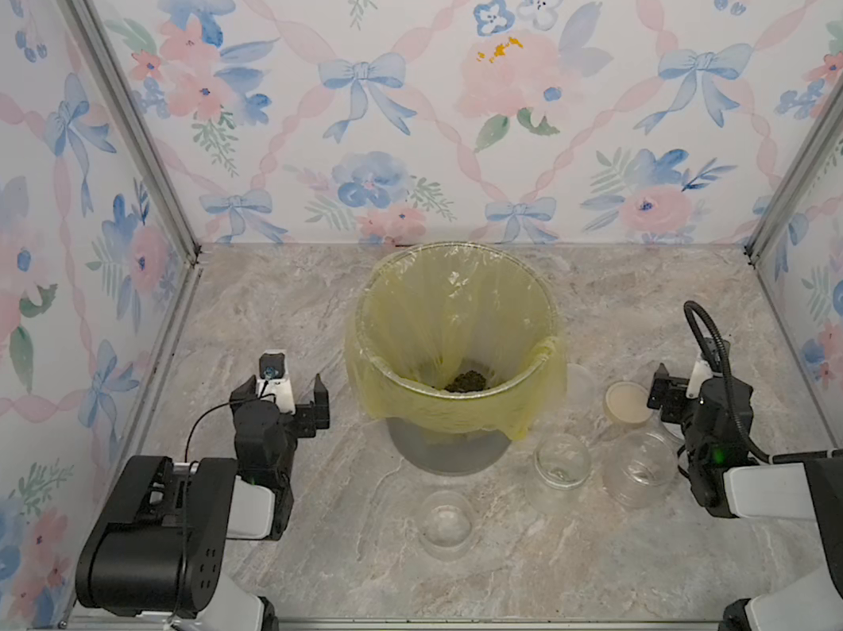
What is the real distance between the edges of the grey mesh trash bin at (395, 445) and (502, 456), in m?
0.173
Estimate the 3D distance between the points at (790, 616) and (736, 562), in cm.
27.1
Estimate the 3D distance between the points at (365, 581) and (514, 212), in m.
0.738
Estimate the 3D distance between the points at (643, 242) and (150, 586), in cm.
111.3
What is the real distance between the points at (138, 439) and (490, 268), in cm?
65.1
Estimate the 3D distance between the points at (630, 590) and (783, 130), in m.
0.823
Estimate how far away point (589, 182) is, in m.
1.159
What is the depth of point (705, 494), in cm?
71.8
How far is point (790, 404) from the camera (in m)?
1.012
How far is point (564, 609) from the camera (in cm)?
80.8
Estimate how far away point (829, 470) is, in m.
0.511
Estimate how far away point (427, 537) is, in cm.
87.3
